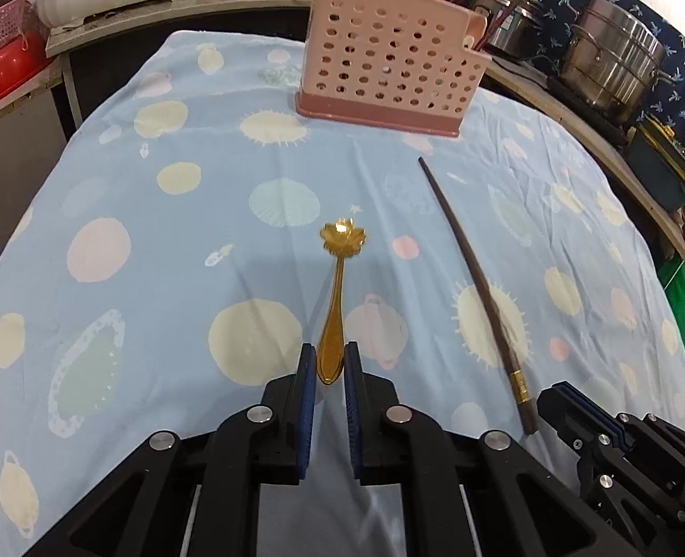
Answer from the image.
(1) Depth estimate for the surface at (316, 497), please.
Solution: The surface at (316, 497) sits about 116 millimetres away.
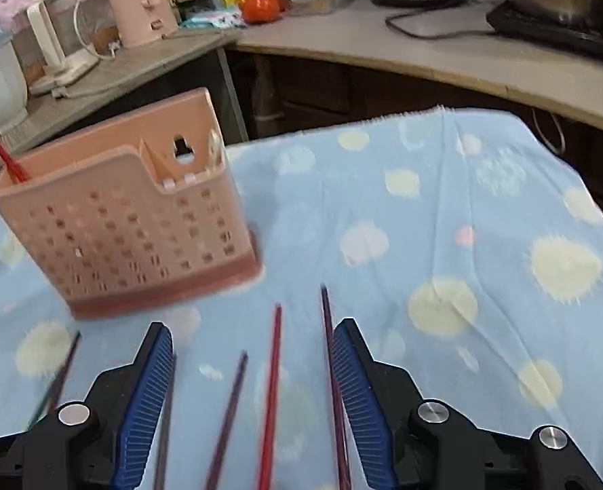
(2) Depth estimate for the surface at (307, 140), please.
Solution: The surface at (307, 140) sits about 475 millimetres away.
